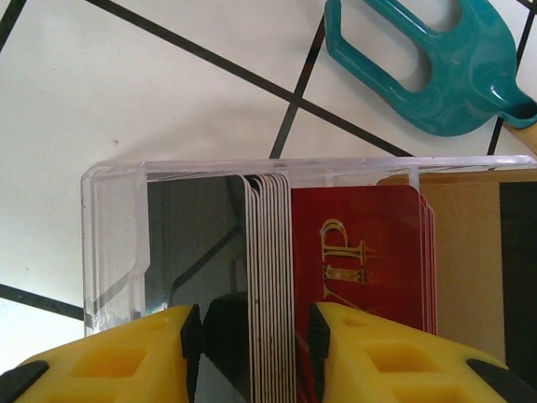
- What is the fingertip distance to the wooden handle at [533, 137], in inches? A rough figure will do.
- Roughly 6in.
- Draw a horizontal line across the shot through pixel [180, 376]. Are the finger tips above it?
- Yes.
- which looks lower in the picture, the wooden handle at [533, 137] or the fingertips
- The fingertips.
